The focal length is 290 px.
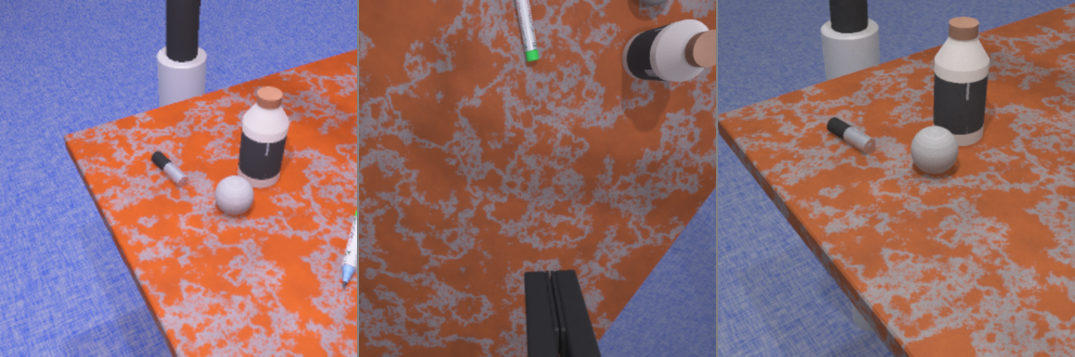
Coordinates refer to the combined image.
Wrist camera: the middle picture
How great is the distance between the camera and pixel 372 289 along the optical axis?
0.47m

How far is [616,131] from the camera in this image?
419mm

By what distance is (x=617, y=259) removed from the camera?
49.5cm

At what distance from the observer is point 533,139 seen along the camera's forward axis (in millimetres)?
411

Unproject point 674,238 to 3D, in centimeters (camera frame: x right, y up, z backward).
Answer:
(22.2, -9.7, -49.1)

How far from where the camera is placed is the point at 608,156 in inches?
16.96

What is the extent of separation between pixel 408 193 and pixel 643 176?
348mm

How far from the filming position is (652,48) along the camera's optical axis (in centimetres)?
30.8

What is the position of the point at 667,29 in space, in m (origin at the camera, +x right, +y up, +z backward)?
(0.126, 0.146, -0.295)

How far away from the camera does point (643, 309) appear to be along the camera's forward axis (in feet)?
4.75

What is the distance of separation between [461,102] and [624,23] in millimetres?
229

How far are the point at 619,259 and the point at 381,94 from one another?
0.44m

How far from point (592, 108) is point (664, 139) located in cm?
11.6

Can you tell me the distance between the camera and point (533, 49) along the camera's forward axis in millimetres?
357

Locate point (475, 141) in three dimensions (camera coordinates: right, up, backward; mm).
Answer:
(-86, 51, -404)

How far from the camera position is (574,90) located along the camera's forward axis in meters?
0.39

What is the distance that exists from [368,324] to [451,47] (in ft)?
1.57

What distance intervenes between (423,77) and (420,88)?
0.01 m
